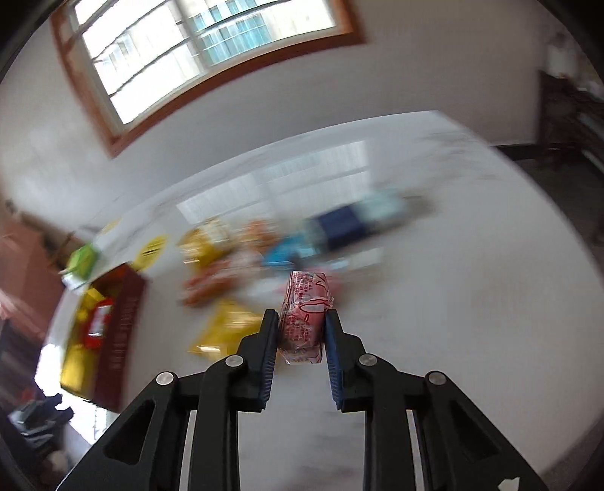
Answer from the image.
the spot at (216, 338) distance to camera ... 19.9 cm
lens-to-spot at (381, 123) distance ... 45.6 cm
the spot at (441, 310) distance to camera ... 16.8 cm
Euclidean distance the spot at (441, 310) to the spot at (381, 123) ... 46.2 cm
